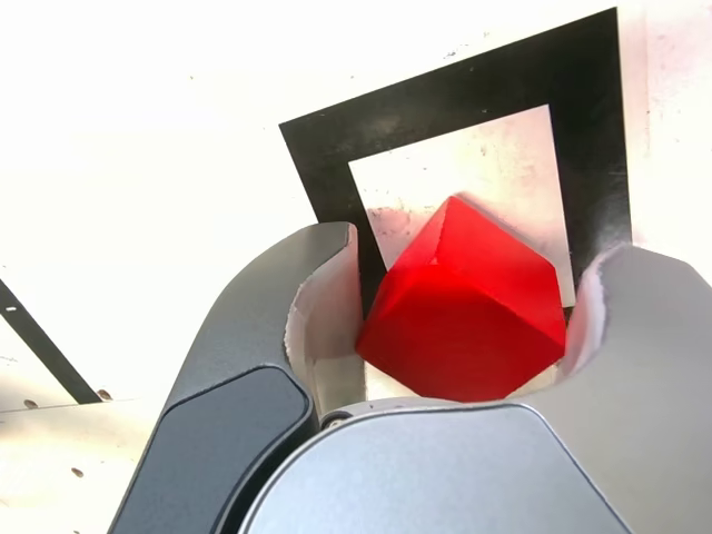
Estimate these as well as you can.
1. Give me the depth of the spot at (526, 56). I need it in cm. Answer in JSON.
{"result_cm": 11.6}
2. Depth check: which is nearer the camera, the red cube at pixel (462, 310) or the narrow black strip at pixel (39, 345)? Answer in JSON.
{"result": "red cube"}
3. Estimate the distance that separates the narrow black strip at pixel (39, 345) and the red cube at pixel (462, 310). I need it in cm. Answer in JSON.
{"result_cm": 23.5}
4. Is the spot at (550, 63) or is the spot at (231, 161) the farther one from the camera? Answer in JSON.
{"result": "spot at (231, 161)"}
